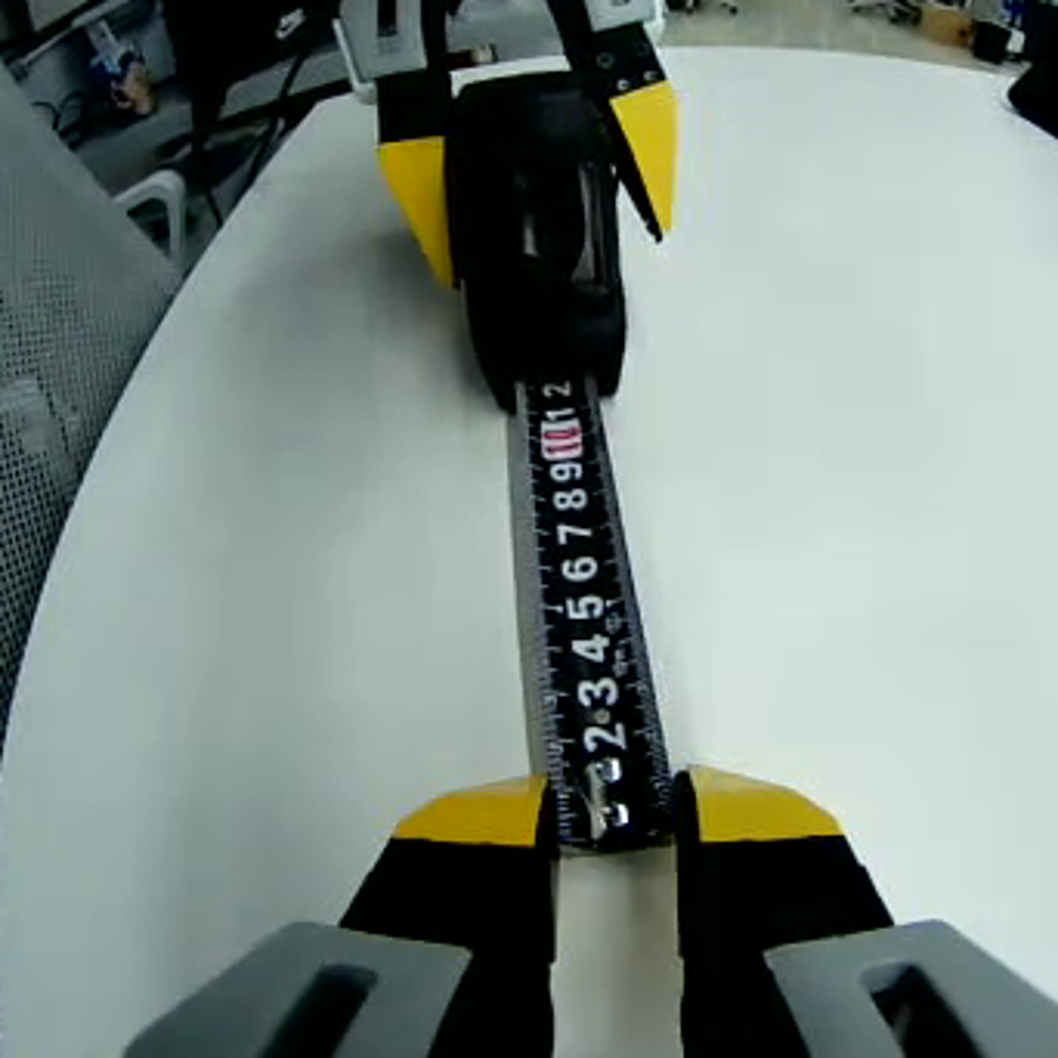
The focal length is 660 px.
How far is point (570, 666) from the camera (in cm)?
13.4
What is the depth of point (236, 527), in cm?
17.3
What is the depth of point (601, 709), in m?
0.129
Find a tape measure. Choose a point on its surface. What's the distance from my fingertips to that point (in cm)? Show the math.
Where the fingertips would meet: pixel (615, 770), depth ≈ 12.5 cm
Tape measure: pixel (589, 675), depth ≈ 13.3 cm
Forward = object depth − fingertip depth = 13.3 − 12.5 = 0.8 cm
Right of the fingertips ≈ -0.5 cm
Down from the fingertips ≈ -1.9 cm
Total distance = √(forward² + right² + down²) = √(0.8² + (-0.5)² + (-1.9)²) = 2.1 cm
